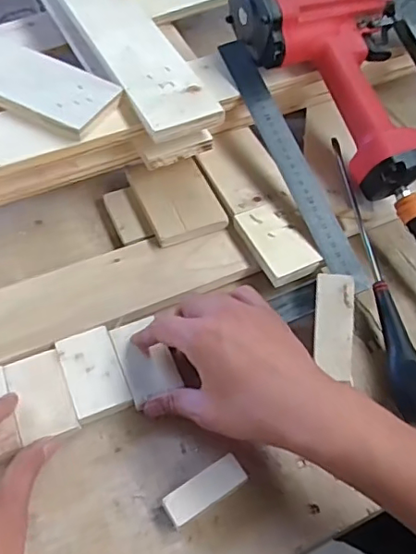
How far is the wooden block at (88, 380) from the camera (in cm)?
45.3
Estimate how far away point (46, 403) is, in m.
0.431
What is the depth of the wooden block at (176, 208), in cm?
55.4
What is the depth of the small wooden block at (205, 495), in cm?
40.5
